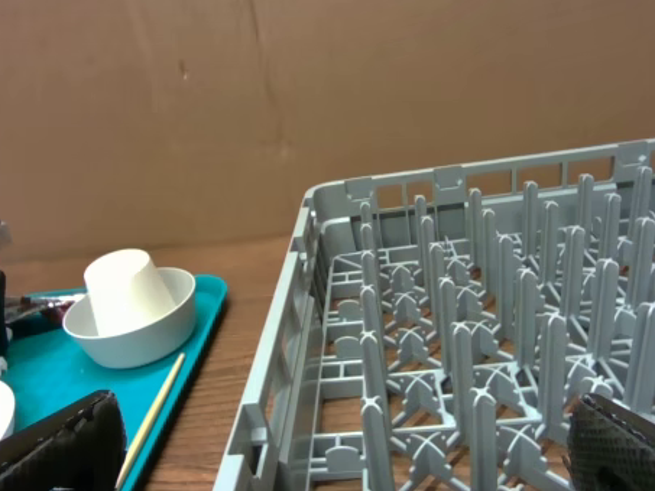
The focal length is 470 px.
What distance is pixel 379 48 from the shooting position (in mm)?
534

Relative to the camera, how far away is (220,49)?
556mm

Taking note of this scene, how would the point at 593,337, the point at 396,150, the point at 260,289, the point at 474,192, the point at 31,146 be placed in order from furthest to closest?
the point at 31,146 > the point at 396,150 > the point at 260,289 > the point at 474,192 > the point at 593,337

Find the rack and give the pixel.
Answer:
(538, 321)

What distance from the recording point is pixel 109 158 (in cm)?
63.8

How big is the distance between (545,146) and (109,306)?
510mm

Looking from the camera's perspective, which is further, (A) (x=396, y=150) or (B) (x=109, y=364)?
(A) (x=396, y=150)

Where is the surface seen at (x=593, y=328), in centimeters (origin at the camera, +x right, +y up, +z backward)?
(18.5, -5.8, -31.8)

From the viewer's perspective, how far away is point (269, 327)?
10.23 inches

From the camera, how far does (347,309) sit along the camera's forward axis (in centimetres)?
42.6

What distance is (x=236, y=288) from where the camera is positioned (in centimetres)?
54.1

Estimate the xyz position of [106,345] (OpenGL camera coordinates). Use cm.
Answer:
(-18.7, -8.5, -40.1)

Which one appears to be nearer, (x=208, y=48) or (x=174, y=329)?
(x=174, y=329)

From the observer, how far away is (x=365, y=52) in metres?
0.54

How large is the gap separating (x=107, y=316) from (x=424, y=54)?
430mm

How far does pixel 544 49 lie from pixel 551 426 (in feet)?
1.38

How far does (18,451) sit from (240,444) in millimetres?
135

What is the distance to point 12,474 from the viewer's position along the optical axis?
67 mm
